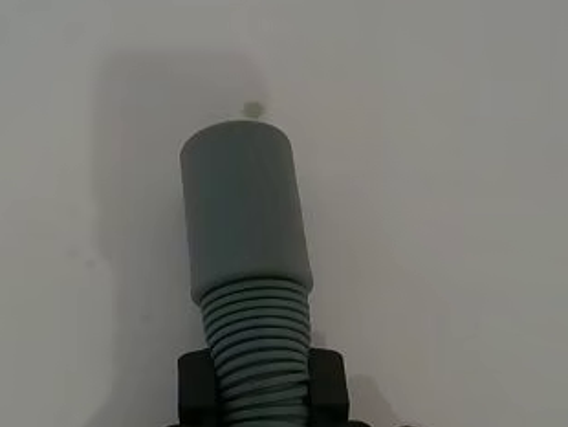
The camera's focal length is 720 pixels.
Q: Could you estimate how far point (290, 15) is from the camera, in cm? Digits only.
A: 22.7
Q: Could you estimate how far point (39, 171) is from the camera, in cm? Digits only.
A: 20.0
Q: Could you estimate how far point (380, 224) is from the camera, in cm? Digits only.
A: 20.7
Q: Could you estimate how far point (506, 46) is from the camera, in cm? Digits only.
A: 22.8
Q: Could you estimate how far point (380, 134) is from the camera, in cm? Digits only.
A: 21.6
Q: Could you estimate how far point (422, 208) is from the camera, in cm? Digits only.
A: 20.9
